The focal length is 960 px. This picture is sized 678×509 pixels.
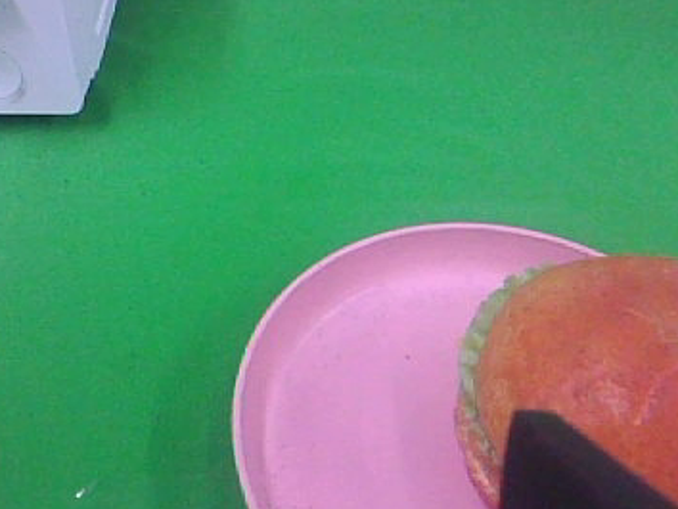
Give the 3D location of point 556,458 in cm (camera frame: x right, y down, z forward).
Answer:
(2.4, 2.3, 11.2)

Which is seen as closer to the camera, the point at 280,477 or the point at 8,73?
the point at 280,477

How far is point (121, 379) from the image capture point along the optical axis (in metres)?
0.428

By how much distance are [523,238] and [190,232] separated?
0.539ft

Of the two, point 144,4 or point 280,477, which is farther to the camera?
point 144,4

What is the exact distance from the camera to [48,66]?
0.492 meters

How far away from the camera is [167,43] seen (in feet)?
1.926

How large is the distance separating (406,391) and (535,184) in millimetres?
154

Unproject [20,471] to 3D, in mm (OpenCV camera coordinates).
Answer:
(-134, 92, 397)

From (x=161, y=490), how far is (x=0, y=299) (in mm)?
133

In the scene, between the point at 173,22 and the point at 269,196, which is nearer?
the point at 269,196

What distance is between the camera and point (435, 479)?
39.7 centimetres

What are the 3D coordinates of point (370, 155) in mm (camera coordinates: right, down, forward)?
(17, -54, 526)

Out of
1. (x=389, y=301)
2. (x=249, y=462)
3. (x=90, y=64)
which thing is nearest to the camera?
(x=249, y=462)

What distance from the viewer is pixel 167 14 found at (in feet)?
1.989

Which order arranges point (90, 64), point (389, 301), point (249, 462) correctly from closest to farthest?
point (249, 462) < point (389, 301) < point (90, 64)

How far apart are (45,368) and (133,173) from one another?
12.8 centimetres

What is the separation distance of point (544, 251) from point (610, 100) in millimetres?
154

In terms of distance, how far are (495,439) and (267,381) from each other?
0.111m

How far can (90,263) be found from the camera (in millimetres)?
471

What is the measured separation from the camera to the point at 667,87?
1.869 feet

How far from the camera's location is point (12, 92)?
1.654ft

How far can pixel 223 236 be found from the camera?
48.4 centimetres
